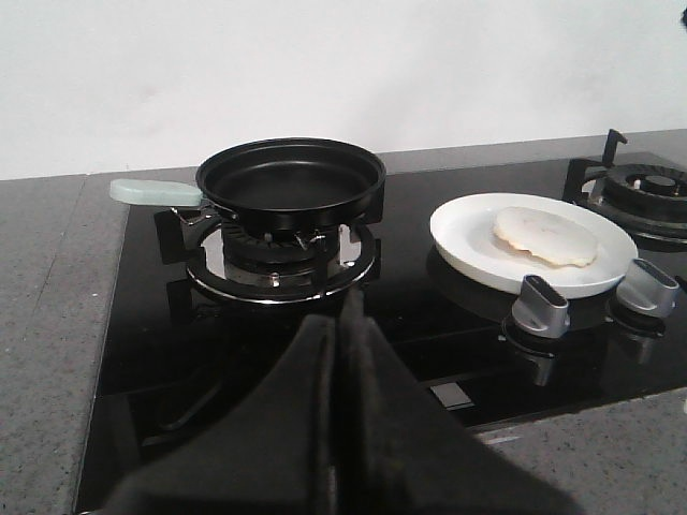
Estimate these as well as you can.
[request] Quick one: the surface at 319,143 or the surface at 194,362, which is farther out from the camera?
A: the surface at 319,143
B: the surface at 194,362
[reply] A
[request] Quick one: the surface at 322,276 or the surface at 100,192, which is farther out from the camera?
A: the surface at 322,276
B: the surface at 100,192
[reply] B
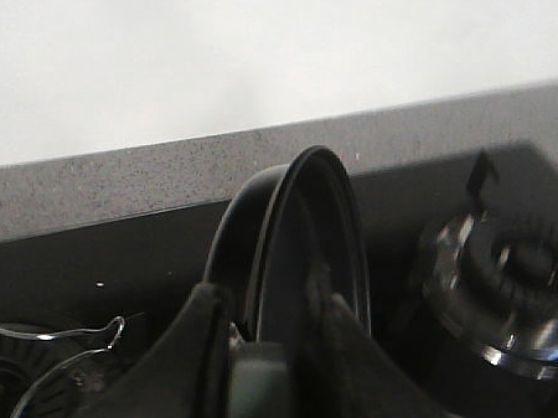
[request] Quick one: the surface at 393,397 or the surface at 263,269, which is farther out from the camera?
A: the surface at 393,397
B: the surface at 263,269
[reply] B
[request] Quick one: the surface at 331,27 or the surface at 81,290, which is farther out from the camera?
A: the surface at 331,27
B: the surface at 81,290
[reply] A
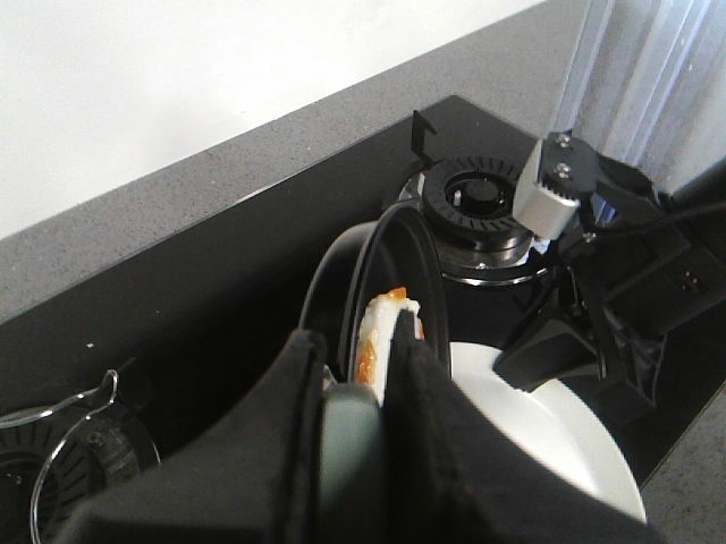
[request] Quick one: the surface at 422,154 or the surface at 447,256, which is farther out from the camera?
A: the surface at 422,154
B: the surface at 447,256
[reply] A
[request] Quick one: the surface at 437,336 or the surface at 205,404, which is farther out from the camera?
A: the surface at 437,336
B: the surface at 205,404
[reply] B
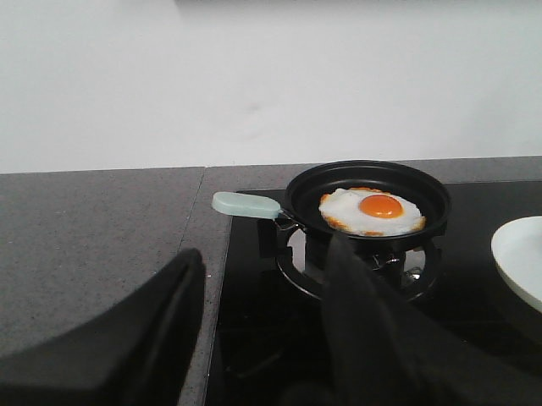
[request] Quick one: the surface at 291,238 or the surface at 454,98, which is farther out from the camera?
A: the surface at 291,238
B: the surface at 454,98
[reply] B
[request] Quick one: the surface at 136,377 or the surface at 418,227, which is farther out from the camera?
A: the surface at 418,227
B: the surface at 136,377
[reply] A
